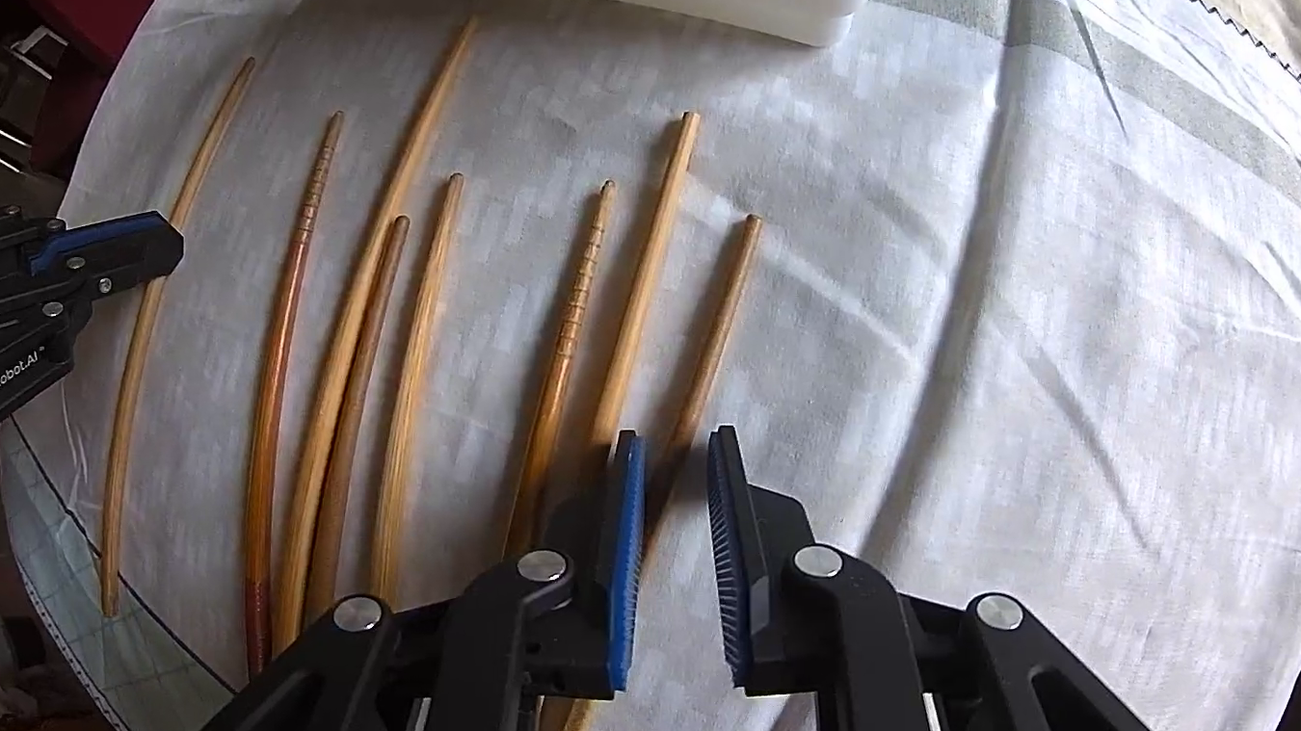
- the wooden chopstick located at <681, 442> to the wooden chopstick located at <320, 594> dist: 4 in
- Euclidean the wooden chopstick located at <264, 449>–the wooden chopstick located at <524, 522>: 3 in
